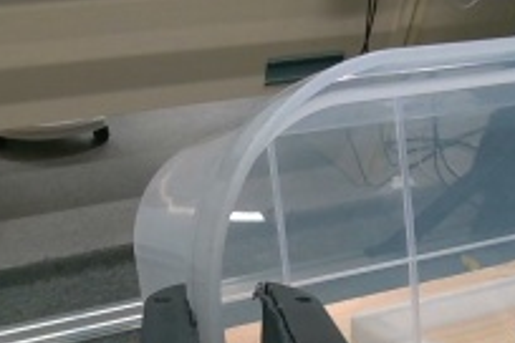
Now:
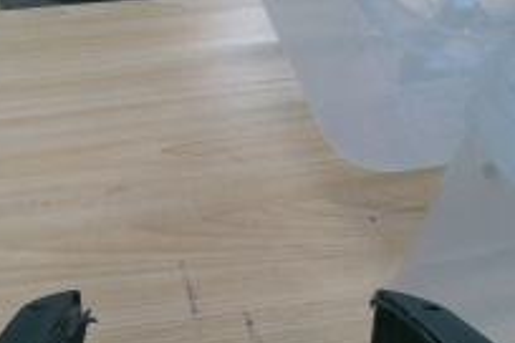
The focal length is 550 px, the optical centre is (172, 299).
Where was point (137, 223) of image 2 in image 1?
out of view
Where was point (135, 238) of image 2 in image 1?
out of view
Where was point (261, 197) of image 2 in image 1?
out of view
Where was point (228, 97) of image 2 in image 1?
out of view
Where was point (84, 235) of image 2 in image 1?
out of view
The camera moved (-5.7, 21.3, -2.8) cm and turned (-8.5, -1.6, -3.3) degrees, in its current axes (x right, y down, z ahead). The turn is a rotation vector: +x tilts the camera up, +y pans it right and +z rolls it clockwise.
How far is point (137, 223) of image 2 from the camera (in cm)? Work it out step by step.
Same point in image 1: out of view, so can't triangulate
Estimated depth ≈ 26.0 cm
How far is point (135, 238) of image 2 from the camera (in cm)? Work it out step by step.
Same point in image 1: out of view, so can't triangulate
Estimated depth ≈ 25.4 cm
